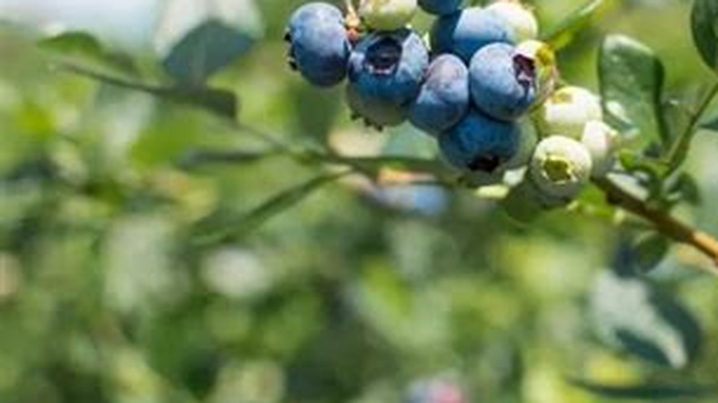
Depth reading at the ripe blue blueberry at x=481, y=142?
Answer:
38.1 centimeters.
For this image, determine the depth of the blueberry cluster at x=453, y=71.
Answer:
37.9 centimeters.
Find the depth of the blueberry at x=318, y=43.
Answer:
38.0 centimeters.
